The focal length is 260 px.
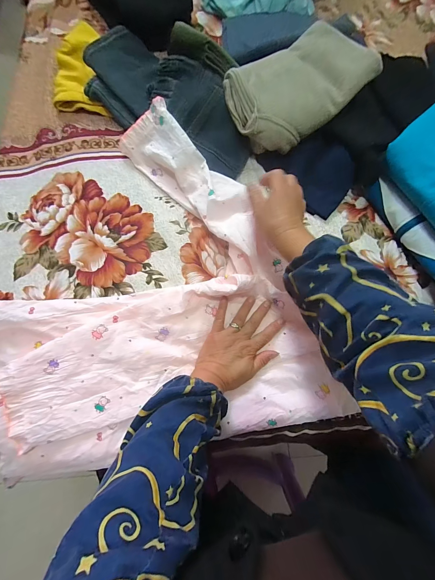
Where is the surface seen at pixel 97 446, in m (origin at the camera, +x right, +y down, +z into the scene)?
(-0.175, 0.228, 0.379)

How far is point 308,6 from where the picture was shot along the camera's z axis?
630 mm

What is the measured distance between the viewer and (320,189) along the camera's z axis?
0.499 metres

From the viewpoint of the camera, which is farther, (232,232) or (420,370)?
(232,232)

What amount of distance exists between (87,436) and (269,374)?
0.942 feet

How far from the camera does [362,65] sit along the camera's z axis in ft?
1.527

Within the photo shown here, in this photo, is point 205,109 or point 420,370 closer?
point 420,370

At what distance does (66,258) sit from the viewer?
0.453m

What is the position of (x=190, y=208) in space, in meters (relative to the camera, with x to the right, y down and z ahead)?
(-0.051, -0.153, 0.490)

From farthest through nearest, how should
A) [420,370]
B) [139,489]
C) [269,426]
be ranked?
[269,426], [139,489], [420,370]

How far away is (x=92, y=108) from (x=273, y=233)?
0.472 meters

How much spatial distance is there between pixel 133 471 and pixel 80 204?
43.9 cm

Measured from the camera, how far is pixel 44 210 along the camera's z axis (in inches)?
19.02

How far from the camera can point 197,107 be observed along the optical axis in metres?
0.492

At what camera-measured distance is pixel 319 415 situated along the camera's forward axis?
1.310 feet

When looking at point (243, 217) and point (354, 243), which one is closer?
point (243, 217)

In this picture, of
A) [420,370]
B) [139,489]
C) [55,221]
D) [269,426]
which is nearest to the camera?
[420,370]

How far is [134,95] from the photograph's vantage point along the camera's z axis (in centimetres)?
50.0

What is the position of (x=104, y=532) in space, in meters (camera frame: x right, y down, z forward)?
(-0.091, 0.194, 0.208)

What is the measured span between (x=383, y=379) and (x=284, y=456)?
741 millimetres

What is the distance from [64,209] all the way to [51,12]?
1.699 ft

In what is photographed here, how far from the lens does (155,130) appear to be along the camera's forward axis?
48.4 centimetres

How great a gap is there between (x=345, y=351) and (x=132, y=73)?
2.011 feet
